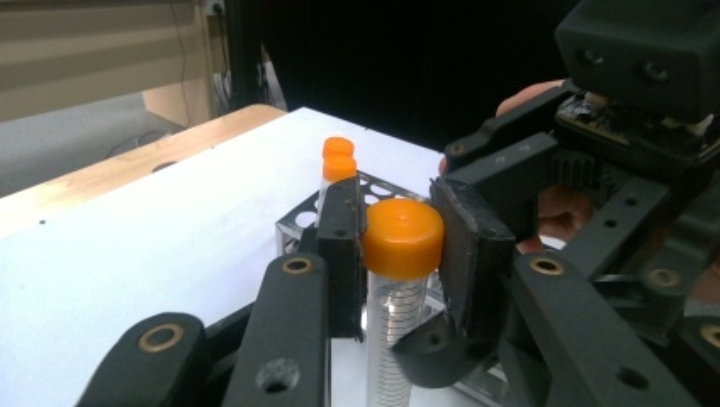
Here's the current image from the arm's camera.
the orange cap at (405, 236) or the point at (231, 117) in front:
orange cap at (405, 236)
the point at (632, 163) observed depth (meters):
0.118
the point at (376, 301) camera depth (meters):
0.094
the point at (145, 355) z distance from camera (meters):
0.055
depth at the point at (411, 362) (meters):
0.096
sensor-to-point at (248, 102) distance (meters):
1.503
